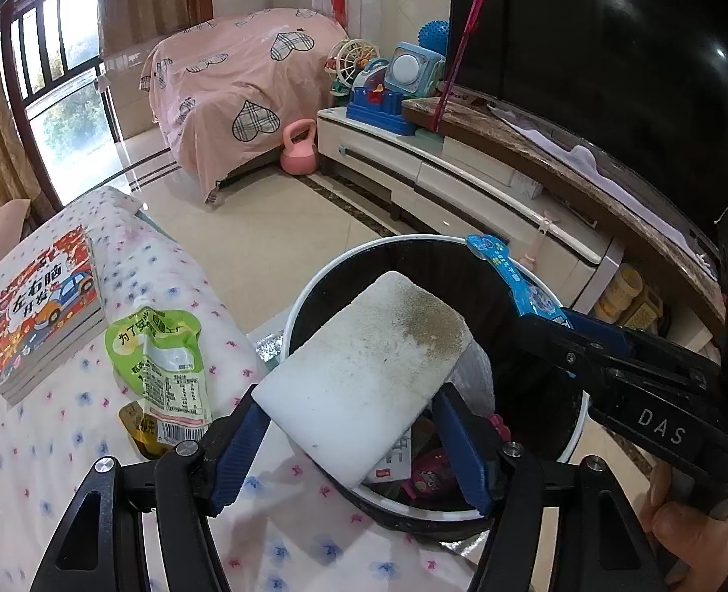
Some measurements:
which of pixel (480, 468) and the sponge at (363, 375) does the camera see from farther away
the sponge at (363, 375)
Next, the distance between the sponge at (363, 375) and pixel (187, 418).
12.3 cm
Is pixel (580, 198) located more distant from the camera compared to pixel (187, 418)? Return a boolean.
true
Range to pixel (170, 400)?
14.9 cm
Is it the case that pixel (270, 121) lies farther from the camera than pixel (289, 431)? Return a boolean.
true
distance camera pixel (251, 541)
11.8 cm
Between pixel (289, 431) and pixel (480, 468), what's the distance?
5.8 cm
